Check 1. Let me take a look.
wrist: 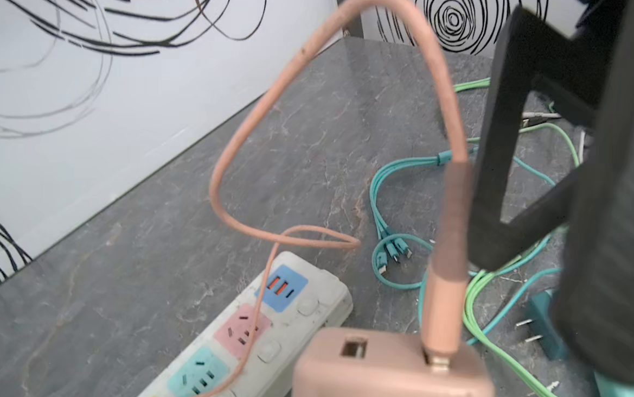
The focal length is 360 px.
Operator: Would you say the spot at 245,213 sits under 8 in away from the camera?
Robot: Nope.
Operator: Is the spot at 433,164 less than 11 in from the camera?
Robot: Nope.
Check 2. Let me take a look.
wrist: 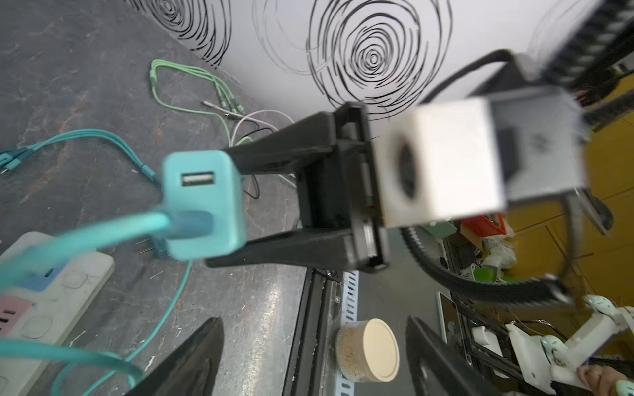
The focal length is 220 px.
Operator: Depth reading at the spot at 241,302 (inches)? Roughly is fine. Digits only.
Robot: 13
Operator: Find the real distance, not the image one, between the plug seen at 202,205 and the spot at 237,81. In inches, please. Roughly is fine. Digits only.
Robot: 25
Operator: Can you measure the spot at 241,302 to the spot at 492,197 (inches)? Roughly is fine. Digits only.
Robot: 14
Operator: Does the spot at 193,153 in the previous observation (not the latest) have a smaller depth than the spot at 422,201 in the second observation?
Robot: Nope.
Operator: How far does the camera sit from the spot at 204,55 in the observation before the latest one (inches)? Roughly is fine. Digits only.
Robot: 24
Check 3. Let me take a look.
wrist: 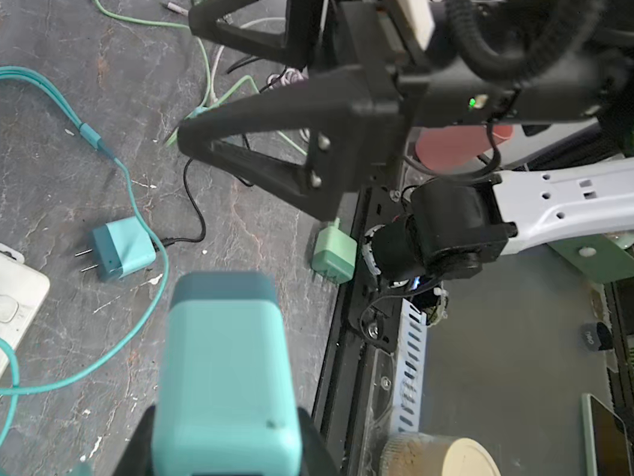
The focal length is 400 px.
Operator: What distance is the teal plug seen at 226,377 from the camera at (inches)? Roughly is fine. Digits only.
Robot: 3
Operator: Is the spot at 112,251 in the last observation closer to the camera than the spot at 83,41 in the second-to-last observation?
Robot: Yep.
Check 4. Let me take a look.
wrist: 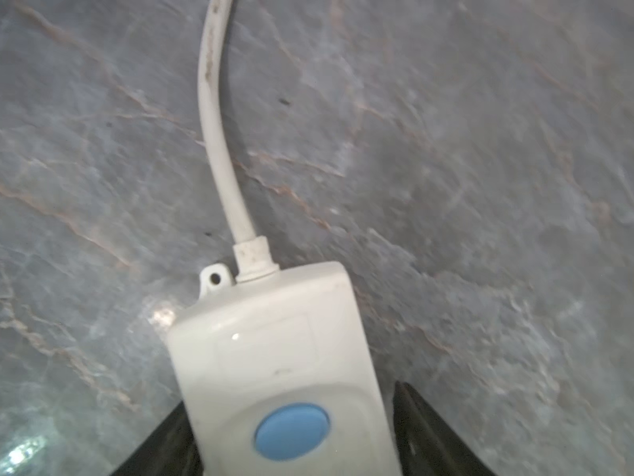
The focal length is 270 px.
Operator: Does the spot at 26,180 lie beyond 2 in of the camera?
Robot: Yep.
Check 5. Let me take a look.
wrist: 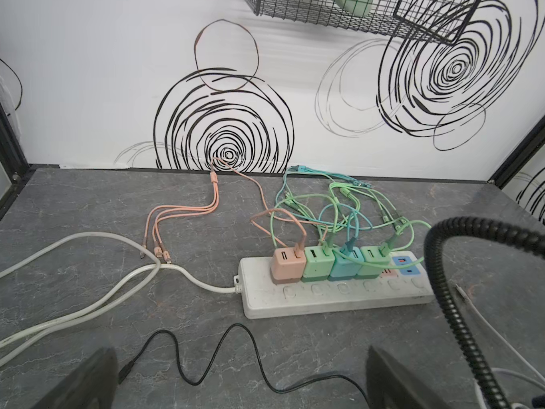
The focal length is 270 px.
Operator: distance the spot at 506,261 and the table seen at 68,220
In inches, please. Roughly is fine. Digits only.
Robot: 32
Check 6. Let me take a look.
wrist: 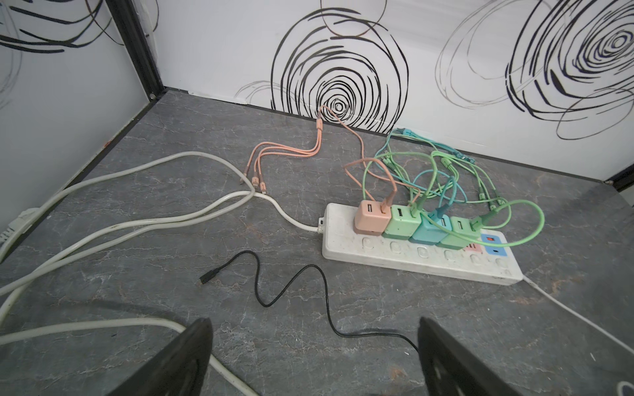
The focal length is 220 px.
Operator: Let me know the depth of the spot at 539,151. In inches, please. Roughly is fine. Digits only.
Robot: 22
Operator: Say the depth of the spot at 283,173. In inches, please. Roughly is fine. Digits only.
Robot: 16
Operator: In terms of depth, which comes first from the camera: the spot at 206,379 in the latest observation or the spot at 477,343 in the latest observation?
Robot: spot at 206,379 in the latest observation
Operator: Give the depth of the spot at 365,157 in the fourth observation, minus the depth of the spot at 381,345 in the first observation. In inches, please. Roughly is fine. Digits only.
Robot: 1
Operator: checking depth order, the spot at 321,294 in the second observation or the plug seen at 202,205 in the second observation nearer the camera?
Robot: plug seen at 202,205 in the second observation
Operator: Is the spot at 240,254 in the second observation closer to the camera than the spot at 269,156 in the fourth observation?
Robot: Nope.
